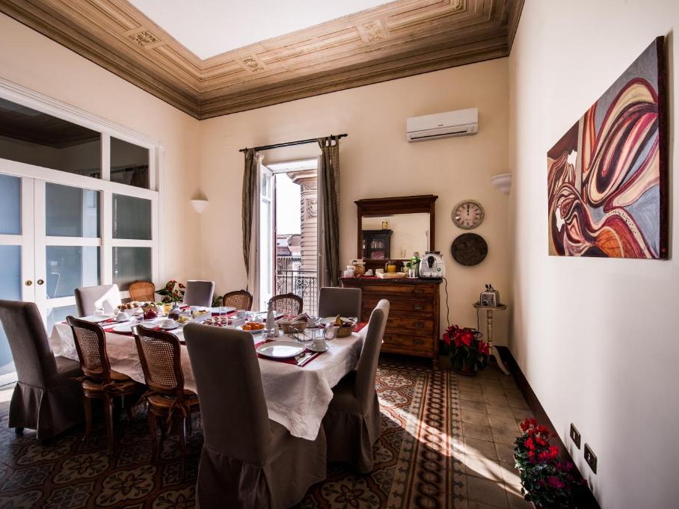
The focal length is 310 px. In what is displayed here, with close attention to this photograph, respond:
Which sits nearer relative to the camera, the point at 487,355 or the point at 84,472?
the point at 84,472

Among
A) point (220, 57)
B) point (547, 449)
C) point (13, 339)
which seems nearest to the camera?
point (547, 449)

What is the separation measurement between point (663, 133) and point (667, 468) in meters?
1.02

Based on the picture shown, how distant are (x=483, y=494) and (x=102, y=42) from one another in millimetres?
5536

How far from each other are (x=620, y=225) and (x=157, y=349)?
2208 mm

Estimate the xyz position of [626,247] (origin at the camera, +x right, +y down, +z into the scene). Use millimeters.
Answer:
(1046, -27, 1178)

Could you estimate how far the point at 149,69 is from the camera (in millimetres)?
4102

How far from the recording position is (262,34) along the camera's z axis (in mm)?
3537

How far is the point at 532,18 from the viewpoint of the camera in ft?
8.30

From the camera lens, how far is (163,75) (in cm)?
427

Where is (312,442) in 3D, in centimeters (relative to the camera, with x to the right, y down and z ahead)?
(-15, 102, 169)

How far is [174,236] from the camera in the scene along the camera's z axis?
473cm

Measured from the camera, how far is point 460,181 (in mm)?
3789

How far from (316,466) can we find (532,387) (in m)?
1.89

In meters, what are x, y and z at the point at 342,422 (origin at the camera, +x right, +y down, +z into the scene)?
(0.02, 1.00, 1.84)

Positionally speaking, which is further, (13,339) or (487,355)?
(487,355)

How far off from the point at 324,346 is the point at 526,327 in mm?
2020

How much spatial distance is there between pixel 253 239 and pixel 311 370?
134 inches

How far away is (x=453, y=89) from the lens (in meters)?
3.82

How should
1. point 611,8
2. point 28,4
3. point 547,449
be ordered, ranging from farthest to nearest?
point 28,4
point 547,449
point 611,8

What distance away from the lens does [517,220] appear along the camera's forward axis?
3.15 metres

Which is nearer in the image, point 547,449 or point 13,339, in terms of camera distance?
point 547,449

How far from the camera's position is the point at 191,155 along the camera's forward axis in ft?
16.5
